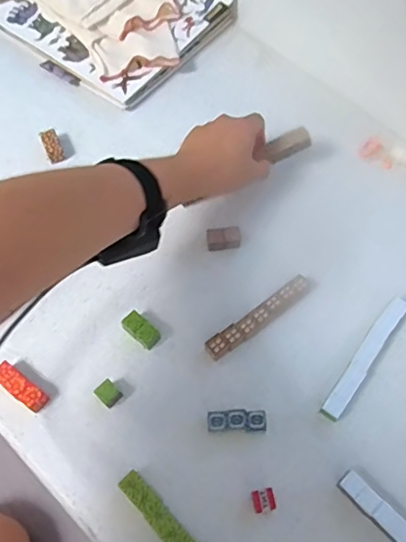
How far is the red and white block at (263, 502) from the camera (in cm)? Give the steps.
Edge pixels: (256, 489), (262, 513)
Physical size ≈ 2.3 cm
Apparent size = √((262 − 256)² + (513 − 489)²) = 25 px
Focal length ≈ 520 px
Distance = focal length × physical size / apparent size = 520 × 2.3 / 25 = 47.8 cm
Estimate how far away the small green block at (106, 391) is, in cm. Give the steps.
Edge pixels: (100, 384), (117, 402)
Physical size ≈ 2.6 cm
Apparent size = √((117 − 100)² + (402 − 384)²) = 25 px
Distance = focal length × physical size / apparent size = 520 × 2.6 / 25 = 54.1 cm
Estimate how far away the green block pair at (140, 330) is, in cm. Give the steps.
Edge pixels: (125, 316), (156, 344)
Physical size ≈ 4.6 cm
Apparent size = √((156 − 125)² + (344 − 316)²) = 42 px
Distance = focal length × physical size / apparent size = 520 × 4.6 / 42 = 57.0 cm
